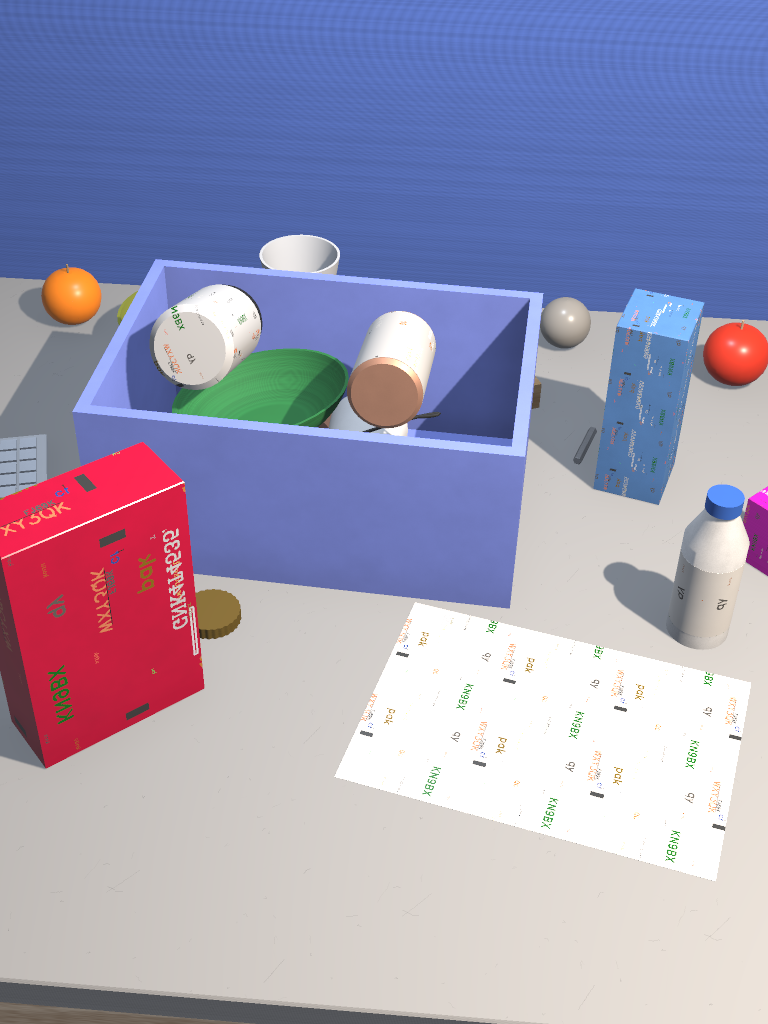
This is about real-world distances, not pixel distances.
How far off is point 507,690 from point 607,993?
28.3 cm

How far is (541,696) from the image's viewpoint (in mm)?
1161

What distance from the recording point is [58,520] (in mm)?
985

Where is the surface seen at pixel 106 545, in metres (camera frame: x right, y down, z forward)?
(-0.200, 0.024, 1.007)

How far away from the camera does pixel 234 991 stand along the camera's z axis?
94.8 cm

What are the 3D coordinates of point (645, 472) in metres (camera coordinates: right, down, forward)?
(0.251, -0.038, 1.339)

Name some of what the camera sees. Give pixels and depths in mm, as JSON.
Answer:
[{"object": "bottle", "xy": [709, 571], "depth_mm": 1149}, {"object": "bowl", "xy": [272, 389], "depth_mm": 1342}]

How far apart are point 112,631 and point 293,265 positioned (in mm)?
681

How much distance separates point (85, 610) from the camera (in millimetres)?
1028

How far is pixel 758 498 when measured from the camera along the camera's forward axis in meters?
1.256

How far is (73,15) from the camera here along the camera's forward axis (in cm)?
174.2

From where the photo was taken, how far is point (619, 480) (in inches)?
53.38

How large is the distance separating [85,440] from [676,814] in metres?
0.573

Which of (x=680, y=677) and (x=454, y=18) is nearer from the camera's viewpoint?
(x=680, y=677)

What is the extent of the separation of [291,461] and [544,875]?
1.293ft

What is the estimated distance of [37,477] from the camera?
1353 millimetres

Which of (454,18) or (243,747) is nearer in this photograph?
(243,747)
